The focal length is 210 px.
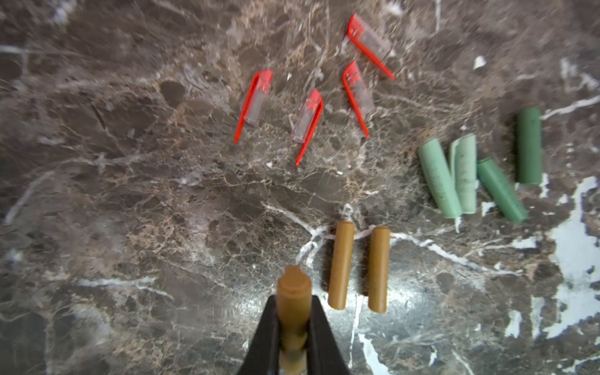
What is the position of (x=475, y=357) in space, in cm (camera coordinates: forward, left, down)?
(18.1, -15.9, 13.7)

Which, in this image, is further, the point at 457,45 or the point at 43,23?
the point at 457,45

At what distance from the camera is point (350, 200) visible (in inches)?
6.40

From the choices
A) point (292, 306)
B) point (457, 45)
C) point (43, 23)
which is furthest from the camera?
point (457, 45)

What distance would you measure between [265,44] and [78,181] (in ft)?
0.500

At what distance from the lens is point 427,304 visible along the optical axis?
17.4cm

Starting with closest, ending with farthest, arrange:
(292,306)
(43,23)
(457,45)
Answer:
(292,306)
(43,23)
(457,45)

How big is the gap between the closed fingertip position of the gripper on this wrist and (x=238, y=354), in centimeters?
9.7

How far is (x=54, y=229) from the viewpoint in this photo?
0.137 m

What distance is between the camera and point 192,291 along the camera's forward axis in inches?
5.90

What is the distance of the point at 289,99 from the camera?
0.154m

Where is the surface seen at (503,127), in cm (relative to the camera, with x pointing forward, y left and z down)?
(17.8, -17.9, -4.7)

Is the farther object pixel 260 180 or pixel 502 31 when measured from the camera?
pixel 502 31

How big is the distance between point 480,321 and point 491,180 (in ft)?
0.375

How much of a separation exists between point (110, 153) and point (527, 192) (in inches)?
13.02

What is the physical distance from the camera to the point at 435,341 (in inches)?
6.93

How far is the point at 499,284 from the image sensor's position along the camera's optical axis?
0.597ft

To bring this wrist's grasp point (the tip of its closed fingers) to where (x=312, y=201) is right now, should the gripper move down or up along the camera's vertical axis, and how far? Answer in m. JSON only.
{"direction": "up", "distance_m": 0.041}

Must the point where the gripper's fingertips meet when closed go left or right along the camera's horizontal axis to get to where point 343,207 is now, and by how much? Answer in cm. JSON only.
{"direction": "right", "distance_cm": 4.1}

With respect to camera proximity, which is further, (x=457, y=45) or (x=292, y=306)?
(x=457, y=45)

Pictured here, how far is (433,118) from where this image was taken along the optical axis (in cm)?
16.9

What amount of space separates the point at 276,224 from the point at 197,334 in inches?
3.65

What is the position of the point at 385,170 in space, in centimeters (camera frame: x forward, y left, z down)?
(16.5, -7.4, -1.3)

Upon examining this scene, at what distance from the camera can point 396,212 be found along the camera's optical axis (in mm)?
168

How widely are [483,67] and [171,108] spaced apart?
0.808 ft

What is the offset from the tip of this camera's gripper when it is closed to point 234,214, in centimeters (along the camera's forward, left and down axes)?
(5.8, 4.1, -3.2)

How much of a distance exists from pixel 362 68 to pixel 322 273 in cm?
15.0
